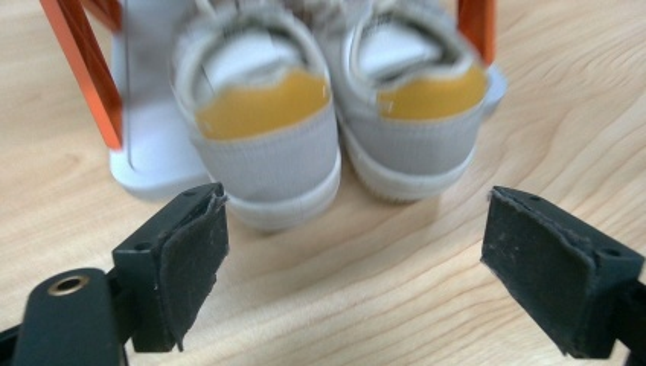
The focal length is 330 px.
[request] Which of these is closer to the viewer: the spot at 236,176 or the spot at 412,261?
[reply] the spot at 236,176
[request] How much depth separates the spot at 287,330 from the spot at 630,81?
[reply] 88 millimetres
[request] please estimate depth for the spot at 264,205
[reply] 138 millimetres
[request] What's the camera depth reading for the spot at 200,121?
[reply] 119 millimetres
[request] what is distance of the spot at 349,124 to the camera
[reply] 150 millimetres
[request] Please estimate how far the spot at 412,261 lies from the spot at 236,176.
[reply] 94 millimetres
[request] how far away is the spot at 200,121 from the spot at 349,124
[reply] 65 millimetres
